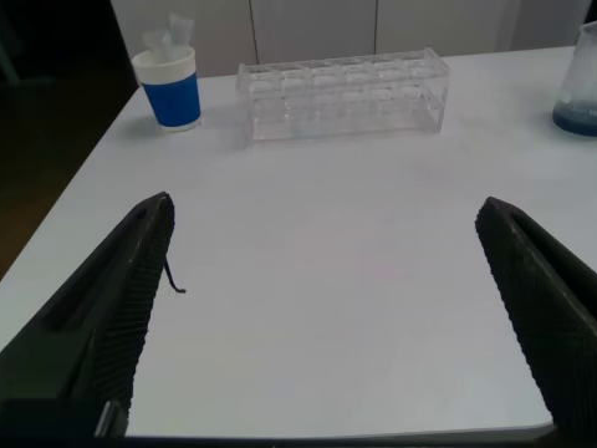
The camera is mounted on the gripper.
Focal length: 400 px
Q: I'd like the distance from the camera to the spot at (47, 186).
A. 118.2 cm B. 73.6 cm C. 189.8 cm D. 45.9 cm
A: C. 189.8 cm
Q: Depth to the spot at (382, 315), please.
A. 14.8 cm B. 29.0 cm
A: B. 29.0 cm
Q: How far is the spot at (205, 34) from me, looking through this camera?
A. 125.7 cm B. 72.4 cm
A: A. 125.7 cm
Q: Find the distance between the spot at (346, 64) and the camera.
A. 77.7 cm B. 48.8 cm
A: B. 48.8 cm
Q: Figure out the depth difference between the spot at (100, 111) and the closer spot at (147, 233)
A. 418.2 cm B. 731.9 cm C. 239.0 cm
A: C. 239.0 cm
